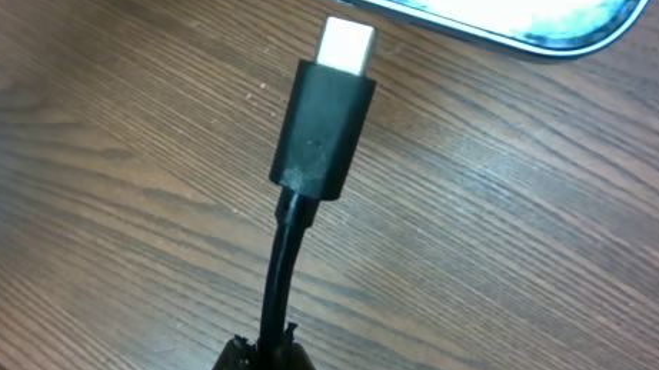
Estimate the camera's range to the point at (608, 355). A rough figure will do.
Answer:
I'd estimate 26 cm.
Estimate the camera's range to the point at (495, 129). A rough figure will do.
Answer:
I'd estimate 27 cm.
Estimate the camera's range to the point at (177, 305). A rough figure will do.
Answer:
I'd estimate 29 cm.
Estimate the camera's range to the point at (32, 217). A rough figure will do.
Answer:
I'd estimate 31 cm.
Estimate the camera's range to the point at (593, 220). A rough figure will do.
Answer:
I'd estimate 26 cm.
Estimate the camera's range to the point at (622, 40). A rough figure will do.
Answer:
I'd estimate 27 cm.
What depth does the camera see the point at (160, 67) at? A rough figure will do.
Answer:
It's roughly 30 cm from the lens.
